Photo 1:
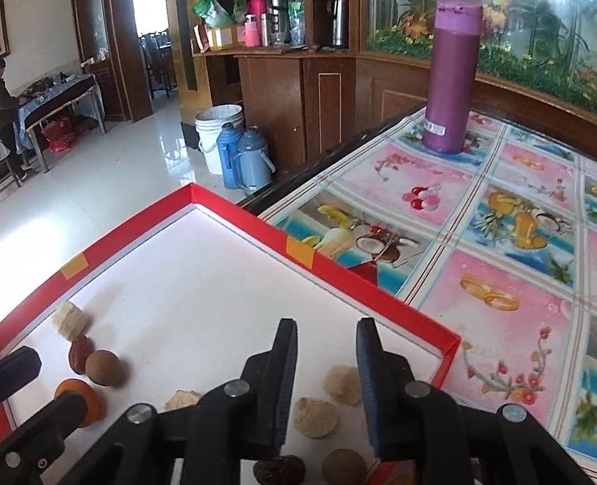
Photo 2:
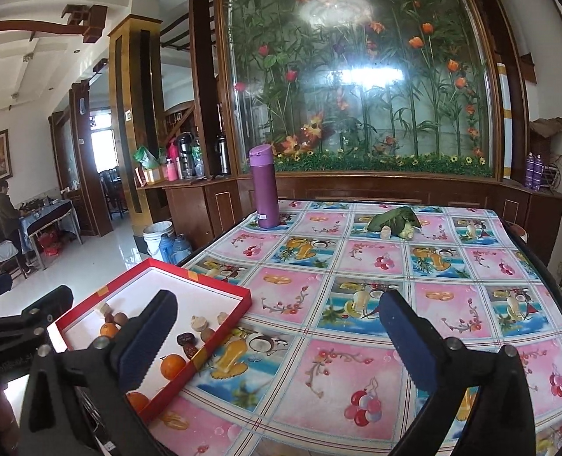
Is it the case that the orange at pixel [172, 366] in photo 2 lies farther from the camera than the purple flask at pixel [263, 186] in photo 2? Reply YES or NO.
NO.
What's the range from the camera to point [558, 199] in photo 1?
Maybe 31.2 centimeters.
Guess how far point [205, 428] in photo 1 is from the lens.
It's about 6.4 centimeters away.
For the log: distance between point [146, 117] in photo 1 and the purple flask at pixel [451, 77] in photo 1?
Roughly 363.4 centimeters.
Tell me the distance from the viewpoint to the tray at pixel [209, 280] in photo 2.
Roughly 39.2 centimeters from the viewpoint.
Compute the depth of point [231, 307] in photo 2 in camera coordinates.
35.9 centimeters.
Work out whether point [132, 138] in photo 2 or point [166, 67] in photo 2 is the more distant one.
That would be point [166, 67] in photo 2.
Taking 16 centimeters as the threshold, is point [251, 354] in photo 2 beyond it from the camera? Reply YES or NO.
YES.
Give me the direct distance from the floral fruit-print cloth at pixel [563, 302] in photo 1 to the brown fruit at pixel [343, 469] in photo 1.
Somewhere around 22.4 centimeters.
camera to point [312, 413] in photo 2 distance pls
18.9 centimeters from the camera.
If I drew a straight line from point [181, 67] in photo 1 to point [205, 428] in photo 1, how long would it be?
Somewhere around 232.5 centimeters.
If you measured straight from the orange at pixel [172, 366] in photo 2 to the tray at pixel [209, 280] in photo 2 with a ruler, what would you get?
It's about 18.5 centimeters.
